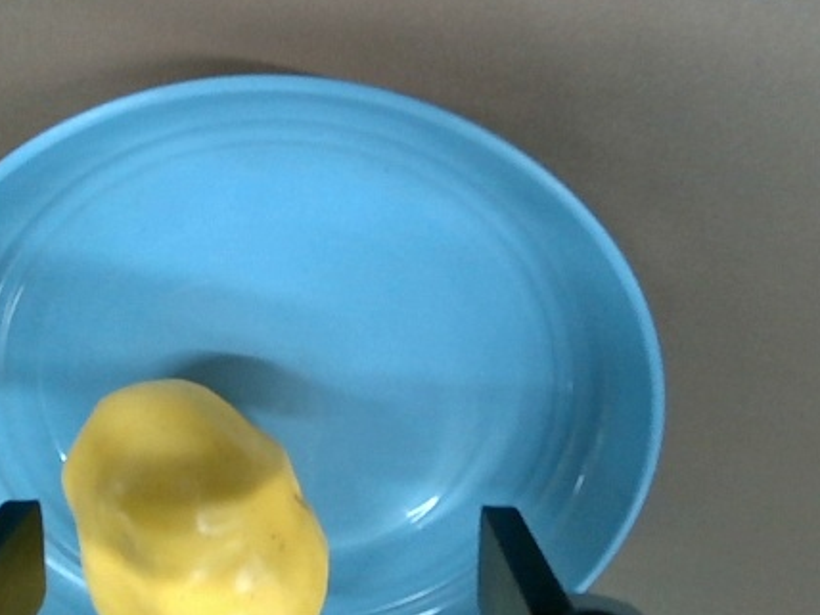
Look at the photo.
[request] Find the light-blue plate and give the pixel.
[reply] <468, 290>
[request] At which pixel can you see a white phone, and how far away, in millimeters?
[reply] no white phone visible
